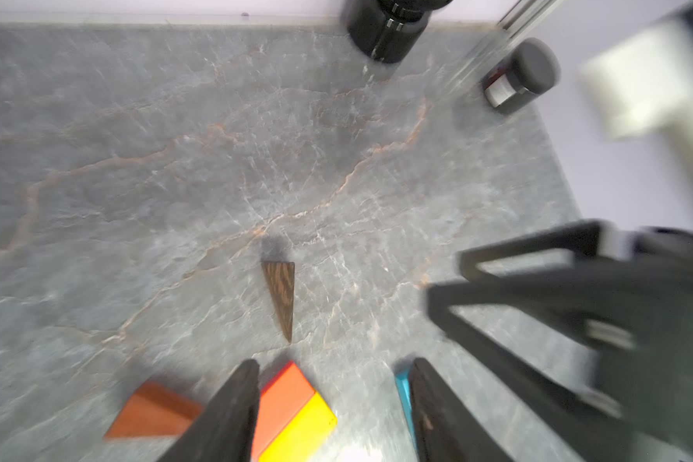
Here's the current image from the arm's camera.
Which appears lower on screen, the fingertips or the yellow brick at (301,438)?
the yellow brick at (301,438)
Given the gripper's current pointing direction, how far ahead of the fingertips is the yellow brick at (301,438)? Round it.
approximately 2 inches
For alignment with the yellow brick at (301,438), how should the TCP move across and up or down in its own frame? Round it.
1 inch to the left; 6 inches down
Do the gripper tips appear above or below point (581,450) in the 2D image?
above
